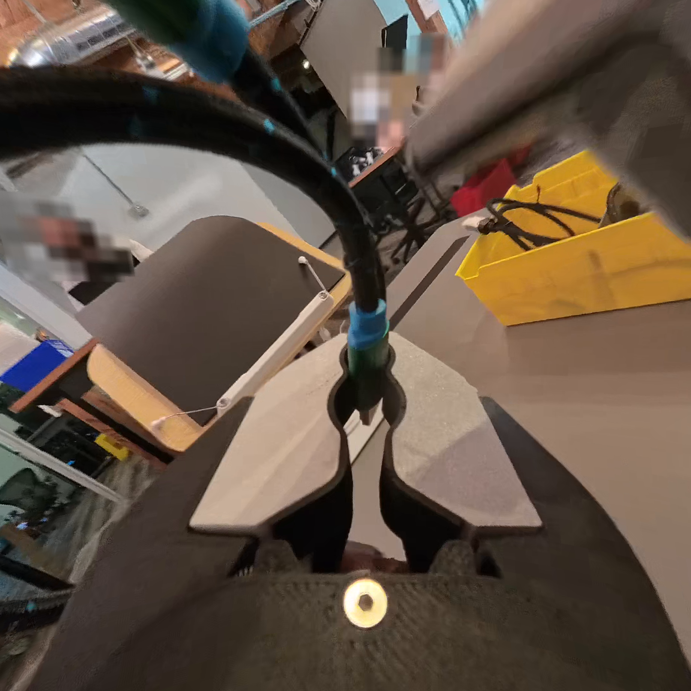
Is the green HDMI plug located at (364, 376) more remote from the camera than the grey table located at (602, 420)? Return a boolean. False
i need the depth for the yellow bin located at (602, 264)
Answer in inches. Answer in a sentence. The yellow bin located at (602, 264) is at a depth of 12.3 inches.
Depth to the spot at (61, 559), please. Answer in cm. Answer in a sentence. From where the picture was taken, the spot at (61, 559) is about 375.9 centimetres away.
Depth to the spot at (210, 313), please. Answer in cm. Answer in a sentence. The depth of the spot at (210, 313) is 50.4 centimetres.
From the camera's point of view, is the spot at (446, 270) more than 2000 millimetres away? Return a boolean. False
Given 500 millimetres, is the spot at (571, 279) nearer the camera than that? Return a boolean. True
